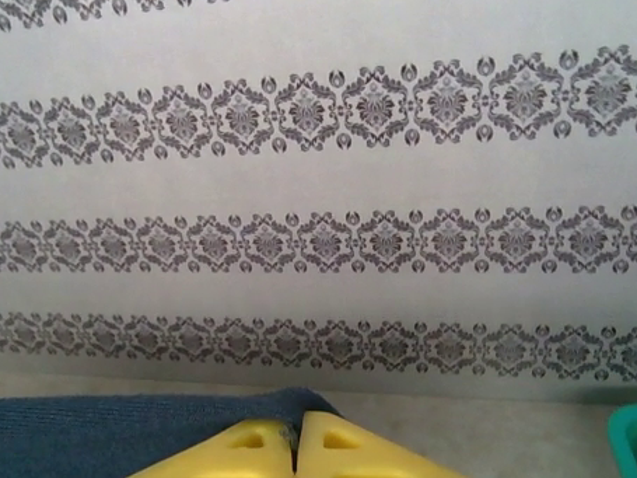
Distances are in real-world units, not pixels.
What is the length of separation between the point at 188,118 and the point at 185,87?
1.13 inches

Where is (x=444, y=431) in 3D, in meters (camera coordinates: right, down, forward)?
(0.132, 0.202, 0.586)

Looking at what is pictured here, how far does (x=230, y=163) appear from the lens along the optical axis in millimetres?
520

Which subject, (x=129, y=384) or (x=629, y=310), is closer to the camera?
(x=629, y=310)

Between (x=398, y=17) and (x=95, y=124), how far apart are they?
30.0 cm

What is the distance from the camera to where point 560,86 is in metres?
0.432

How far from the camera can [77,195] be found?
22.49 inches

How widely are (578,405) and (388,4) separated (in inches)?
17.79

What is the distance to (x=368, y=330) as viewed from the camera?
59.5 centimetres

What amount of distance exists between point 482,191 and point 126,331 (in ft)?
1.462

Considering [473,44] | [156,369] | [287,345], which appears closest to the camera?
[473,44]

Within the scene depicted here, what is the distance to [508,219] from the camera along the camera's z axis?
0.499 m

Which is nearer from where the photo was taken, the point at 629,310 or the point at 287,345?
the point at 629,310

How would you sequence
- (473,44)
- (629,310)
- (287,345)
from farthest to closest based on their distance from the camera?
(287,345) > (629,310) > (473,44)

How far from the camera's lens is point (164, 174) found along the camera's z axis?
0.539m

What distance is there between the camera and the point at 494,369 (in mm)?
592

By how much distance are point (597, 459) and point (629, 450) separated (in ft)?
0.417

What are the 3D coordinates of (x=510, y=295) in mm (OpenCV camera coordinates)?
(185, 54, 540)

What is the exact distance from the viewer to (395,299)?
1.862ft

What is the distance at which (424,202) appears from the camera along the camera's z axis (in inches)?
19.90

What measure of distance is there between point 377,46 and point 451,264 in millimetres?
216

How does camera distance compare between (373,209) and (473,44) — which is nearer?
(473,44)

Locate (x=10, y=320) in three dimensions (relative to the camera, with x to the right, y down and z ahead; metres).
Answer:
(-0.401, 0.106, 0.696)
